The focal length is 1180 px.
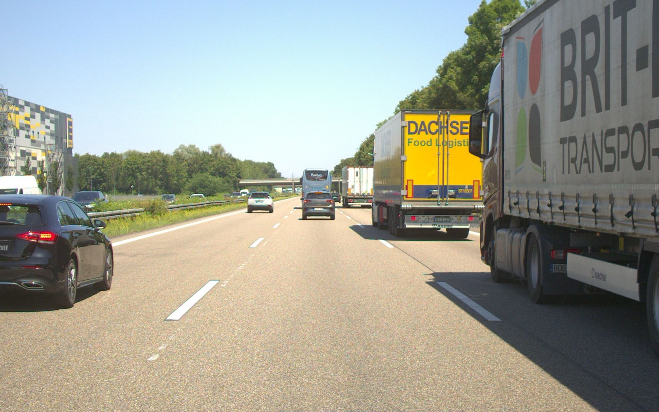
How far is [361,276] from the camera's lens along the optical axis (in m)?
20.6

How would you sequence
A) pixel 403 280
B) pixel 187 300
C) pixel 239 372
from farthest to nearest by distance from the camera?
pixel 403 280, pixel 187 300, pixel 239 372

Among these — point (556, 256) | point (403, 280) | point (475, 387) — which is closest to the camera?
point (475, 387)

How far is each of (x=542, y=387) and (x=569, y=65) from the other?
591 cm

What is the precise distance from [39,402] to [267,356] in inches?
112

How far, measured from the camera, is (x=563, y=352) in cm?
1117

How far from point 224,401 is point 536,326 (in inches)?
225

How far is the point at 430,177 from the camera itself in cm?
3466

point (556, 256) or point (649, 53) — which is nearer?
point (649, 53)

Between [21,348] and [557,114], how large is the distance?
282 inches

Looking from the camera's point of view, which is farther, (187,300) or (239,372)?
(187,300)

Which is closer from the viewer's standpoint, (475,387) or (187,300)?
(475,387)

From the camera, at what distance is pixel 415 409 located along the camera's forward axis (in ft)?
27.0

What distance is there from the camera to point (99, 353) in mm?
10926

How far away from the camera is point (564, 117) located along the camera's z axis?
14.4m

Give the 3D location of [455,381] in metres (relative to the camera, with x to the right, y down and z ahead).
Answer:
(1.03, 1.43, 9.43)

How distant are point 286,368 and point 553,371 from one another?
7.50ft

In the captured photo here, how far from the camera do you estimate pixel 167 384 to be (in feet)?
30.8

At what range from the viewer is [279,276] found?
2057 cm

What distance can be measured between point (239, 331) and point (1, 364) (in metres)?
3.03

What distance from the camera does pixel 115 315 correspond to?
1428cm

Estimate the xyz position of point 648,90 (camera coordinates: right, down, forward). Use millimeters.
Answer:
(2891, -995, 10570)

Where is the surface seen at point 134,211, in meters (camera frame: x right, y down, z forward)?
(-8.26, 0.42, 50.44)
